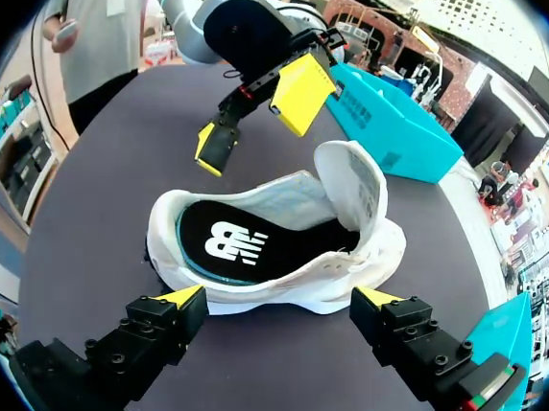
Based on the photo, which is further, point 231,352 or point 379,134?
point 379,134

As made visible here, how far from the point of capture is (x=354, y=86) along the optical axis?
1.335 ft

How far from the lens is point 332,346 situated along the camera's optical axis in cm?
17.8

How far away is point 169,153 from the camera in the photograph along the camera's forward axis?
294 millimetres

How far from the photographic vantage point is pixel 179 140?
319 millimetres

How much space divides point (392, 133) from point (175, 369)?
18.62 inches

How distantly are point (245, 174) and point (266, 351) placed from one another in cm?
23.8

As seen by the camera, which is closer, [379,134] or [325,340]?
[325,340]

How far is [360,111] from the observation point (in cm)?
39.7

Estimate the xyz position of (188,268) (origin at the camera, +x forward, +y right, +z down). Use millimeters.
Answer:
(114, -54, 39)

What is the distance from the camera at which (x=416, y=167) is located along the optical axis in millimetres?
387

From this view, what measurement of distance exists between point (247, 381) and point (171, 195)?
184mm

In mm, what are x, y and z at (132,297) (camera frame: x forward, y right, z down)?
(162, -154, 97)

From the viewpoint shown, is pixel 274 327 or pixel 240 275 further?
pixel 274 327

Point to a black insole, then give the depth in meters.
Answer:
(248, 243), 0.151 meters

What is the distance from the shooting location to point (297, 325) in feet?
0.62

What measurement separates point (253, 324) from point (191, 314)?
121 millimetres

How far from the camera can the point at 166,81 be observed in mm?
472
